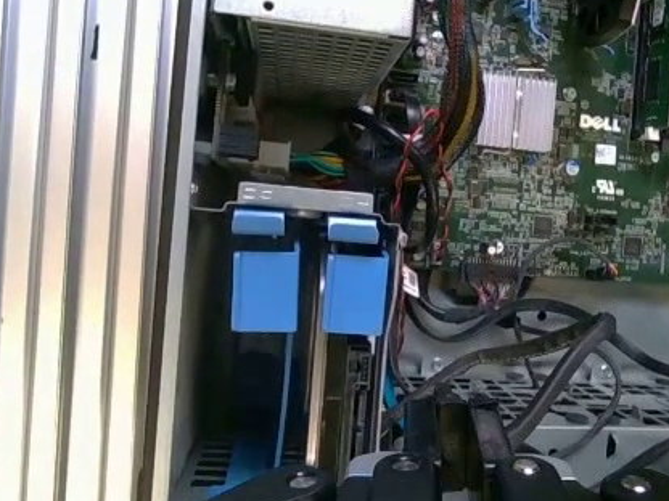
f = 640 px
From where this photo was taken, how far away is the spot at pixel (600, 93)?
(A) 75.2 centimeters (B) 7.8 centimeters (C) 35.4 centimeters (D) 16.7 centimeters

C

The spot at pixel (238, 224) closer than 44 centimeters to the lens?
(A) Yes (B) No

A

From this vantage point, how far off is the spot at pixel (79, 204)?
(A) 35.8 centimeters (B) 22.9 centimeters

A

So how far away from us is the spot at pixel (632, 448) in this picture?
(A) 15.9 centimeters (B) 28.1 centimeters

B

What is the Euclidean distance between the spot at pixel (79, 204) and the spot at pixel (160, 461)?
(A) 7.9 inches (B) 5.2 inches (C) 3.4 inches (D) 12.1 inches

A

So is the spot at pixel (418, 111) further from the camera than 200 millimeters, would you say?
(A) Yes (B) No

A

